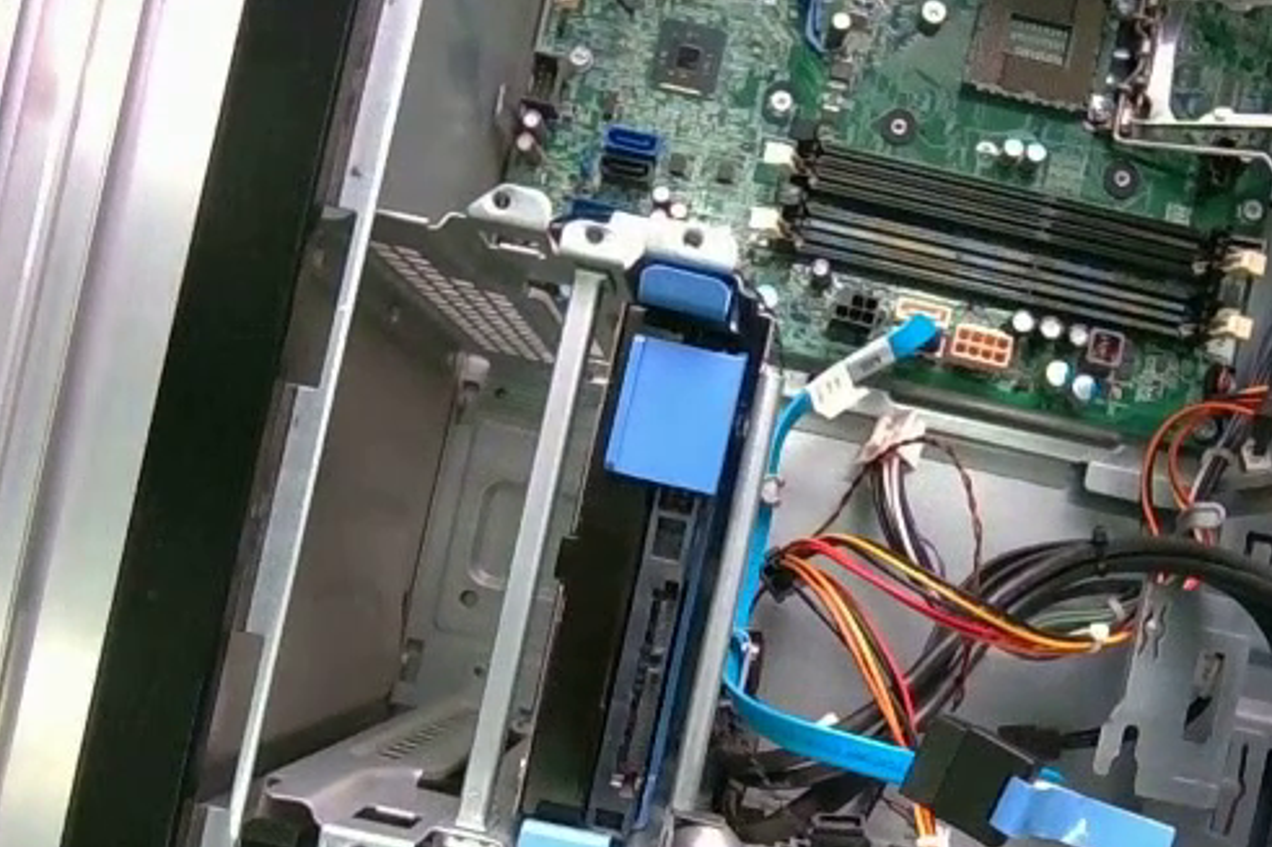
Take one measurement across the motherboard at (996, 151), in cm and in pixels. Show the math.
True size ~ 24.1 cm
Endpoints: (533, 90), (1270, 188)
Apparent size = sqrt((1270 - 533)**2 + (188 - 90)**2) = 743 px
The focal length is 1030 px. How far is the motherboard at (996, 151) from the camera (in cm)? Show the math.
Distance from the camera = focal length * true size / apparent size = 1030 * 24.1 / 743 = 33.4 cm
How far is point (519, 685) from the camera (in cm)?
19.7
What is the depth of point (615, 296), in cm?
19.9
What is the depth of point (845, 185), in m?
0.327
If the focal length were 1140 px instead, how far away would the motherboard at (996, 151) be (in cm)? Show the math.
Distance from the camera = focal length * true size / apparent size = 1140 * 24.1 / 743 = 37.0 cm
